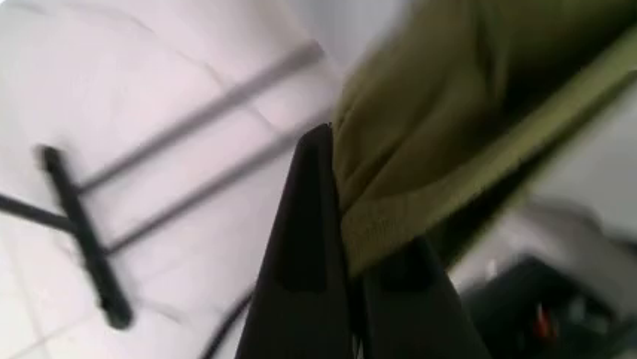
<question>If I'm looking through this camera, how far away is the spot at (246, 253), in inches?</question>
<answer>approximately 35.8 in</answer>
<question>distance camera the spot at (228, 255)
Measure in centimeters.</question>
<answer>approximately 90.8 cm</answer>
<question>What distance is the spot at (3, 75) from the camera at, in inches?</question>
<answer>approximately 40.9 in</answer>
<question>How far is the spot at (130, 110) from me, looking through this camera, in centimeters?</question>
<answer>approximately 100.4 cm</answer>
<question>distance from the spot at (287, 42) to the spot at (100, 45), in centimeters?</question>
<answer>approximately 42.5 cm</answer>
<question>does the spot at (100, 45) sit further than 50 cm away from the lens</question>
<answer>yes</answer>
